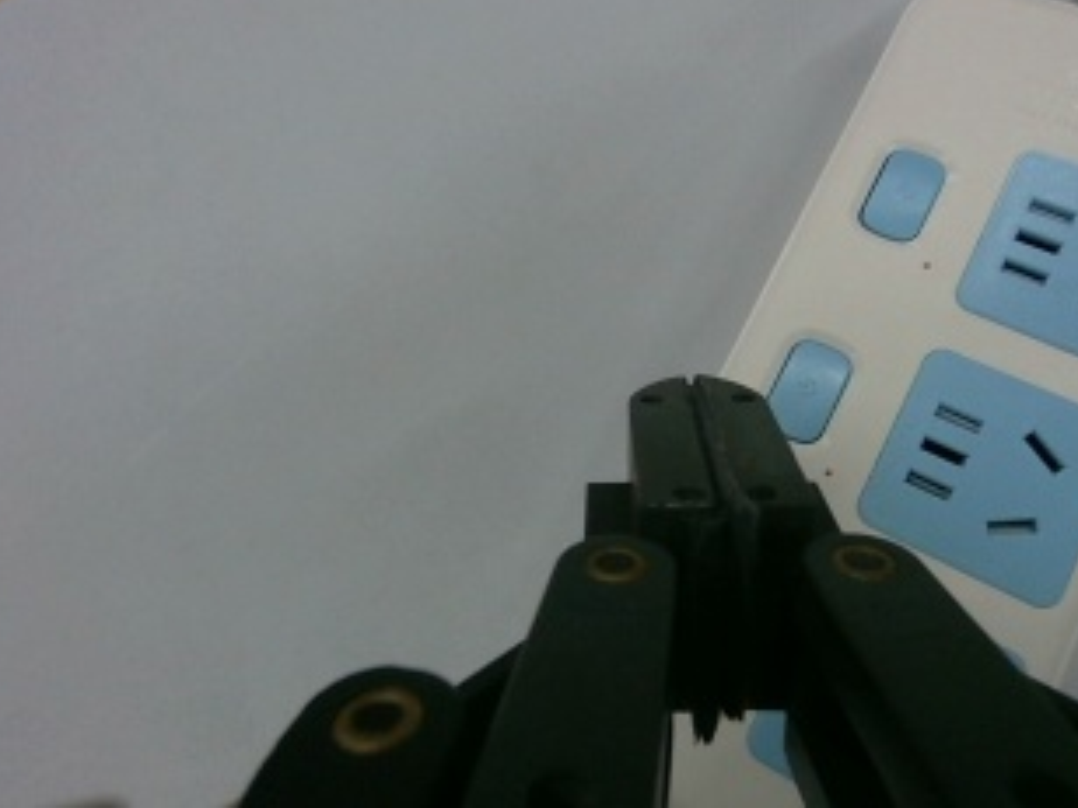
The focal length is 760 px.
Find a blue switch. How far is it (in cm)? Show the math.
Position in the image: (806, 390)
Endpoints: (777, 376), (836, 405)
Apparent span = √((836 - 777)² + (405 - 376)²) = 66 px
Physical span ≈ 1.2 cm
Depth = focal length · physical span / apparent span = 760 · 1.2 / 66 = 13.8 cm
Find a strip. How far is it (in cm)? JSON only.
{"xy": [1013, 302], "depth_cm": 13.4}
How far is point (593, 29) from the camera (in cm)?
20.3
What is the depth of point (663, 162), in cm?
18.8
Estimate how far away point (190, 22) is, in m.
0.231
